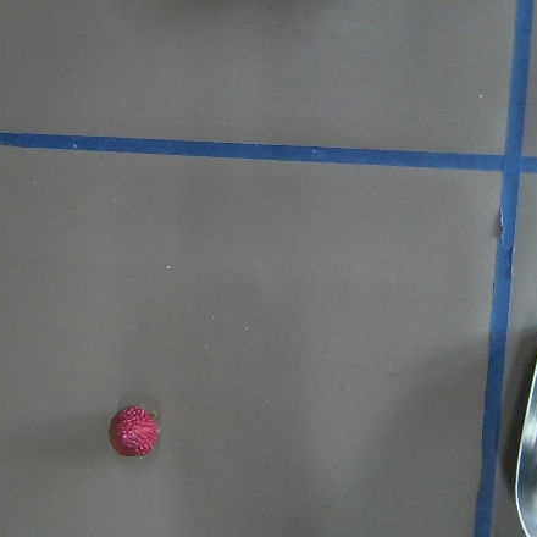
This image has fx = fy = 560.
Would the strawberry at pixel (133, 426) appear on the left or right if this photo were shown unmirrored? left
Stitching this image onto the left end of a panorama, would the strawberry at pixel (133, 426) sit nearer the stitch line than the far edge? no
